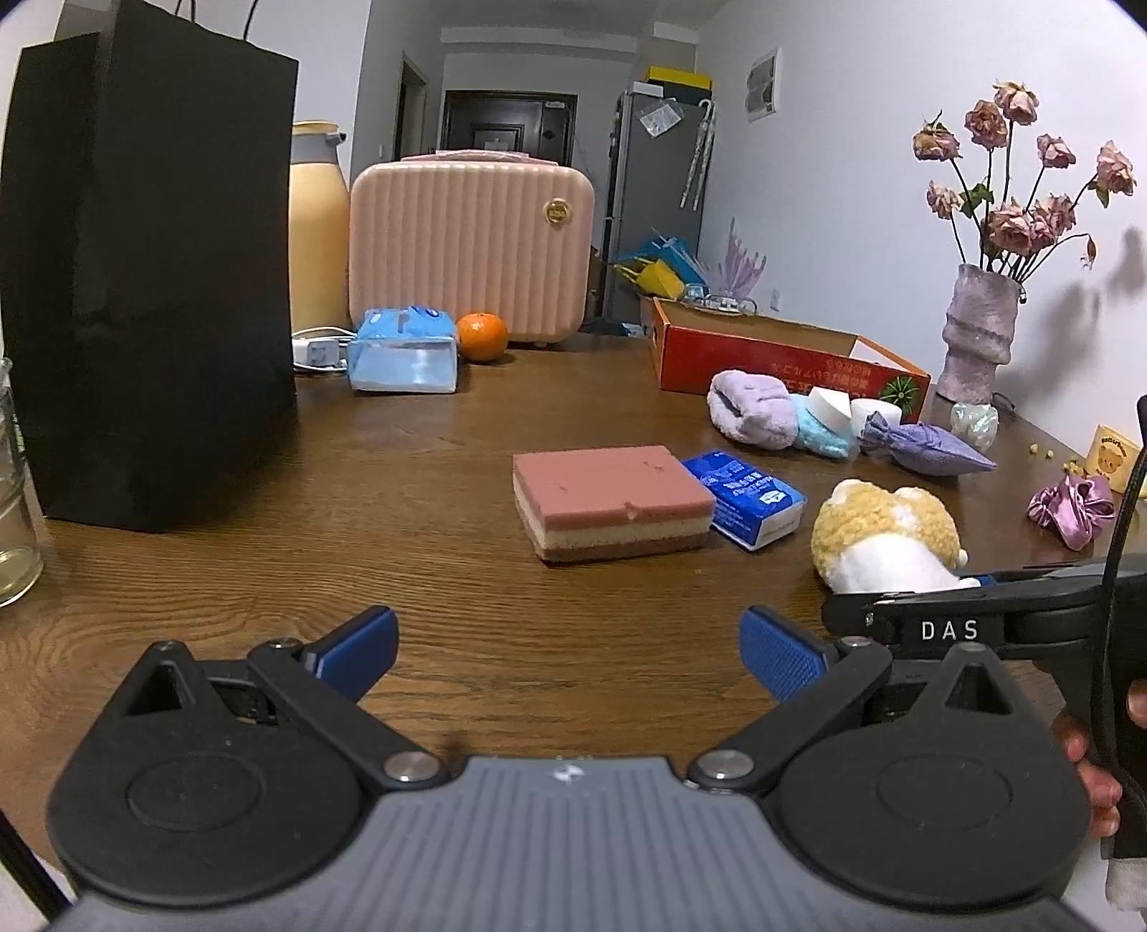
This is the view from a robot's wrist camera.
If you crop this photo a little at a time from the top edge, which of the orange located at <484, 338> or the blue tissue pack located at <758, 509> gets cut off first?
the orange

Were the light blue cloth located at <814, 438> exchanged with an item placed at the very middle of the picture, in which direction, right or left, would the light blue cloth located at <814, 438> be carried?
left

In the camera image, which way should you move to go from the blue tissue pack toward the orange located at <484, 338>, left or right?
left

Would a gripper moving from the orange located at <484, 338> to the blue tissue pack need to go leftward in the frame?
no

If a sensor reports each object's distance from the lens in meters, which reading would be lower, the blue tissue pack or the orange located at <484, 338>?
the blue tissue pack

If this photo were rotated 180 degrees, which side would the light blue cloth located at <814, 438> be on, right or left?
left

